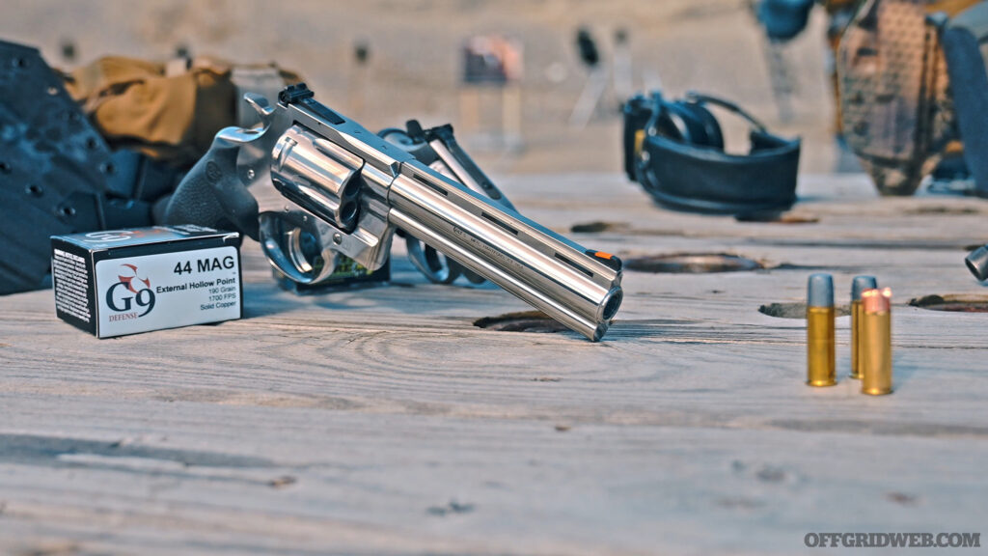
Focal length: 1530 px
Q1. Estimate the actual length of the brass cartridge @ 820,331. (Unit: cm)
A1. 5 cm.

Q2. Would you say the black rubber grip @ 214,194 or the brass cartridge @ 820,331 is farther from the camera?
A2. The black rubber grip.

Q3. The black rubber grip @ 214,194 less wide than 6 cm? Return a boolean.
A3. True

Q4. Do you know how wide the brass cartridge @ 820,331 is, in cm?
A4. 1 cm.

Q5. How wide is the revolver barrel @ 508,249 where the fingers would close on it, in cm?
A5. 3 cm.

